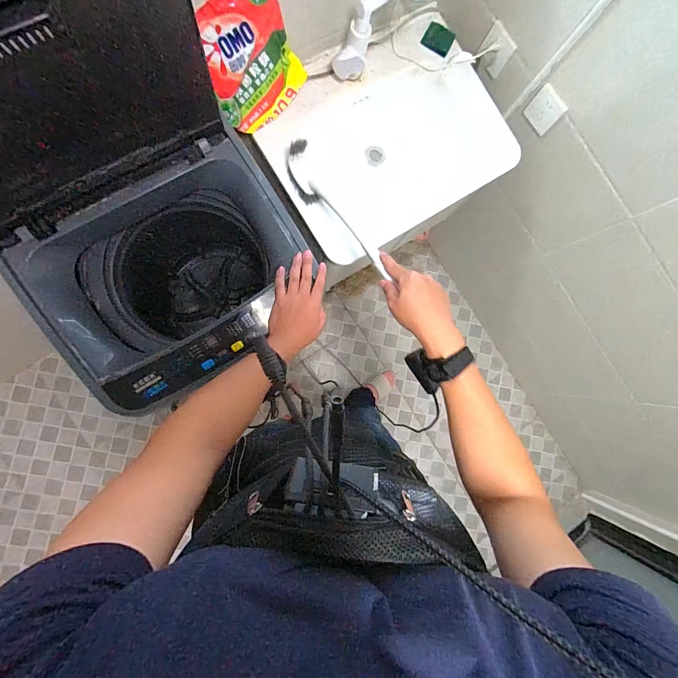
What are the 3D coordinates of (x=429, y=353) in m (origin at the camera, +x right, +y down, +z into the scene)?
(0.130, 0.020, 0.475)

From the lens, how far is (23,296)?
0.590 m

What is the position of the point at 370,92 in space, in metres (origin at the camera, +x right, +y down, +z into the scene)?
(0.082, -0.647, 0.872)

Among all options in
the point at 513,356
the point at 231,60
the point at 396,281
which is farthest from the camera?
the point at 513,356

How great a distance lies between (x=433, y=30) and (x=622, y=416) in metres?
1.521

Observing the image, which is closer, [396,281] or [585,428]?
[396,281]

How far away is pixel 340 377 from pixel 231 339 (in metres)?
1.028

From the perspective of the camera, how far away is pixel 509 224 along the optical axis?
4.337 feet

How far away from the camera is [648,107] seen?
77.4 cm

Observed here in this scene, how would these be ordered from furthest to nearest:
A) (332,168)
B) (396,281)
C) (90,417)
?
(90,417) → (332,168) → (396,281)

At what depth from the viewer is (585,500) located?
5.702 ft

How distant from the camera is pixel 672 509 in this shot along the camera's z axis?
4.312ft

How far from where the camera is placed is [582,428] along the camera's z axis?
1.550 m

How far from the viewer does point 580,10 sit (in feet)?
2.383

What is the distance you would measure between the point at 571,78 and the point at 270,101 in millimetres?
750

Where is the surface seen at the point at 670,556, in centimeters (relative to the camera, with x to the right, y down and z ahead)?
(137.6, 90.5, 138.0)

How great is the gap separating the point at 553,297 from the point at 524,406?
67.9 cm

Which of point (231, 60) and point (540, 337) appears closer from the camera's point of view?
point (231, 60)

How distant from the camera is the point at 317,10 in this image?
0.770m

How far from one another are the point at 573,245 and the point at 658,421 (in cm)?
72.0

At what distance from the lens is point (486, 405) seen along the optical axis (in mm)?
458

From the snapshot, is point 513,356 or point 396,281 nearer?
point 396,281

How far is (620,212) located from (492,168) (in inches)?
15.32
